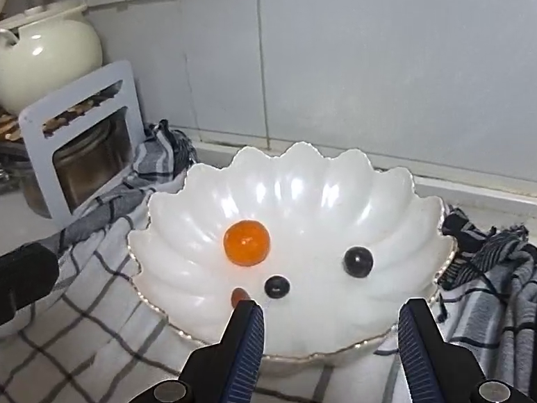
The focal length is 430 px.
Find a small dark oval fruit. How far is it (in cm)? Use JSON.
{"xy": [357, 261], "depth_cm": 38.6}
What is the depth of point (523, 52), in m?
0.369
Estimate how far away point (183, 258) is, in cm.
39.3
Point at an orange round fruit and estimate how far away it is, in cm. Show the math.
Pixel: (245, 239)
Endpoints: (223, 243), (269, 243)
Apparent size = 269 - 223 = 46 px
Actual size ≈ 4.5 cm
Depth = focal length · actual size / apparent size = 430 · 4.5 / 46 = 42.1 cm
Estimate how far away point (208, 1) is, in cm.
44.5
